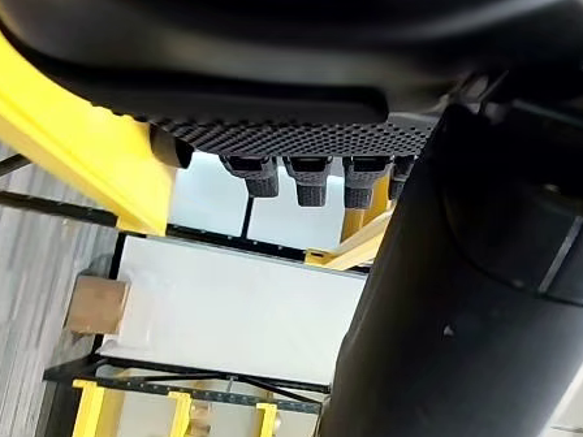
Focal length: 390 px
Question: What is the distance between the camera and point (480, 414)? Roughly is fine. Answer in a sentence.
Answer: I'd say 6cm.

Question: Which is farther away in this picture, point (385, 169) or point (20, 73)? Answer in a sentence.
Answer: It would be point (20, 73).

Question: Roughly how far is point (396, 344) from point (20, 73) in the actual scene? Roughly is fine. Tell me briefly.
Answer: ~35cm

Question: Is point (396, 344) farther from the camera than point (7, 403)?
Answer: No.

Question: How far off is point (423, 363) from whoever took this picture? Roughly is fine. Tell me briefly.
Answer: Somewhere near 6cm.

